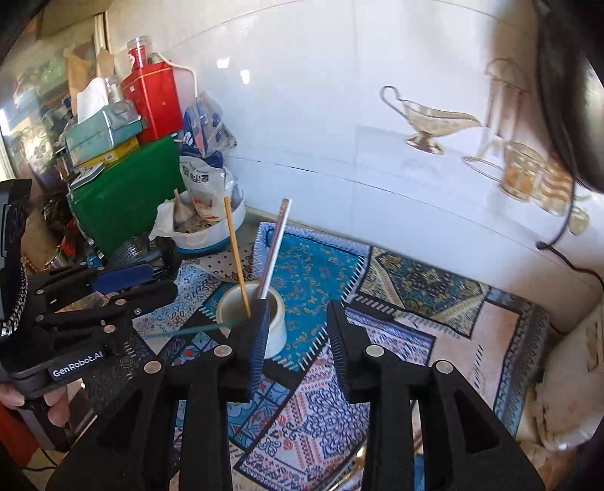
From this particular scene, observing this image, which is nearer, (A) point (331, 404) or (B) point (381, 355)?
(B) point (381, 355)

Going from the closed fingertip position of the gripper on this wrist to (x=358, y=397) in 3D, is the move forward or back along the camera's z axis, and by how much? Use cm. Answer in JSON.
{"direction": "back", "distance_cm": 6.3}

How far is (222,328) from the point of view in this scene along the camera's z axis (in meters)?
0.276

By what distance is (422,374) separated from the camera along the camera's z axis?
0.065m

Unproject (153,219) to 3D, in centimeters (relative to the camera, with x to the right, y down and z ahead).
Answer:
(-33.4, -7.1, 47.6)

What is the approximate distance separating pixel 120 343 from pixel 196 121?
0.341 m

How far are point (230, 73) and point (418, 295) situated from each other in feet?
1.742

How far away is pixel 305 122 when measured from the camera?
0.324 m

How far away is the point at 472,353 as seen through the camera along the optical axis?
0.285m

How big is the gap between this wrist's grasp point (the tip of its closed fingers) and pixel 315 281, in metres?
0.307

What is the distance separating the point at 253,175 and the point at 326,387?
16.32 inches

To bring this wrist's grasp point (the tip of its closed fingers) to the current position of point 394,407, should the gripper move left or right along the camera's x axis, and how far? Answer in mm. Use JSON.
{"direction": "right", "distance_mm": 27}

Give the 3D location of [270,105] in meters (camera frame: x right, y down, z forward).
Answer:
(-0.042, -0.239, 0.332)

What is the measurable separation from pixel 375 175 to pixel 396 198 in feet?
0.157

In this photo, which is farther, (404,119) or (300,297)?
(300,297)

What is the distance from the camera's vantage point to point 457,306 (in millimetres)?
342

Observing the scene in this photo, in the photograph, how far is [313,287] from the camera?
422 mm

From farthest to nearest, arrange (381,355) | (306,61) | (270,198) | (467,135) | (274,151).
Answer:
(270,198) → (274,151) → (306,61) → (467,135) → (381,355)

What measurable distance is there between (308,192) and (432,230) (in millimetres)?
228

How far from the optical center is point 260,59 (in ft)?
0.902

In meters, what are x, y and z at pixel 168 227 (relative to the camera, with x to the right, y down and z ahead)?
(-0.249, -0.044, 0.410)

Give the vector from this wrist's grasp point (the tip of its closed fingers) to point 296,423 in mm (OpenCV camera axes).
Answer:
(1, 204, 129)

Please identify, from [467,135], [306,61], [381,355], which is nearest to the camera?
[381,355]

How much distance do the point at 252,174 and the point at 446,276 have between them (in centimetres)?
42.4

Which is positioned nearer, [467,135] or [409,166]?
[467,135]

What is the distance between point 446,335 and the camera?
1.036 feet

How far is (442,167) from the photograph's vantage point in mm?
251
